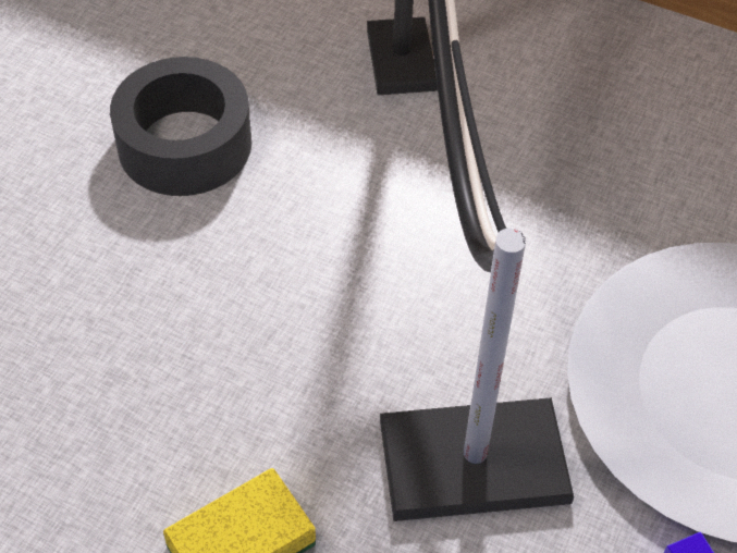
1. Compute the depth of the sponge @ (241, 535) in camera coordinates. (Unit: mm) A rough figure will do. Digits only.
880
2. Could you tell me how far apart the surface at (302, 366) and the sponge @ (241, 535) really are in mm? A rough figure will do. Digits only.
156
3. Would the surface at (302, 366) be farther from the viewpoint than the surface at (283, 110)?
No
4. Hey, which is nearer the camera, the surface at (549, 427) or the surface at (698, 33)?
surface at (549, 427)
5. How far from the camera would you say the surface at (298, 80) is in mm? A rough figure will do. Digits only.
1165
